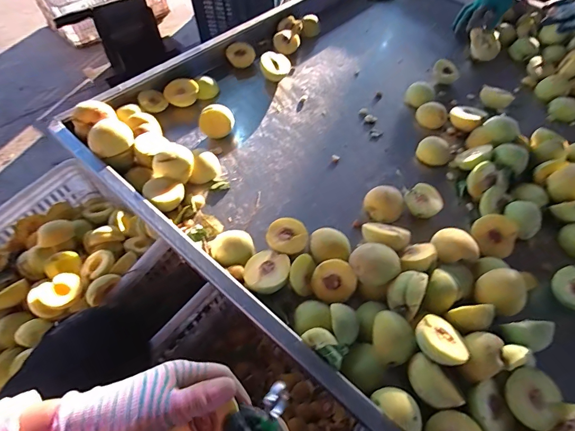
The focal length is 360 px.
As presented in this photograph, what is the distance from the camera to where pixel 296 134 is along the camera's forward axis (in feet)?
2.333

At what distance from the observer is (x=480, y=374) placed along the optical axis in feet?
1.325

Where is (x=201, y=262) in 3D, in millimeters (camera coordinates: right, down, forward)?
(-114, 63, 498)

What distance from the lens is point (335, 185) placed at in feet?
2.082

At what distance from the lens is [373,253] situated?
47.4 cm

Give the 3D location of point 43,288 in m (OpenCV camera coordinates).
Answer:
(-0.436, 0.130, 0.684)

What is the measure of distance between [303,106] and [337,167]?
187mm

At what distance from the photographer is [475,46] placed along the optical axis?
81.4cm

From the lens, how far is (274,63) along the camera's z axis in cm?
78.2

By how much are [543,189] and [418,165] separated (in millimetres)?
211

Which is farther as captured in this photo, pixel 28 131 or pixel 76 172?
pixel 28 131

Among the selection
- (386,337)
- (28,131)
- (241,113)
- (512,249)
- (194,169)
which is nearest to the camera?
(386,337)

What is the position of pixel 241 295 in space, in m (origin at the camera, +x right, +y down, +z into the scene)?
(-0.056, 0.101, 0.464)

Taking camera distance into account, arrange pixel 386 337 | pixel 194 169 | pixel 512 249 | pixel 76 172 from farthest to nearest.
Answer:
pixel 76 172
pixel 194 169
pixel 512 249
pixel 386 337

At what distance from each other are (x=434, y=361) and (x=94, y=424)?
0.344 m

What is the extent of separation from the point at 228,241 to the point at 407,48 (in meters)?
0.685

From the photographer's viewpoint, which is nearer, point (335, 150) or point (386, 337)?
point (386, 337)

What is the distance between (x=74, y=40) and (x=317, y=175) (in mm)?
1558

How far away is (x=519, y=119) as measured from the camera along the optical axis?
2.459 feet

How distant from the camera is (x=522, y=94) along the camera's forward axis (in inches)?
30.51

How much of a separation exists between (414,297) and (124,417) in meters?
0.329

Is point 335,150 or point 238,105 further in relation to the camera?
point 238,105

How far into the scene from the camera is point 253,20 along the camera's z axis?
0.870 meters
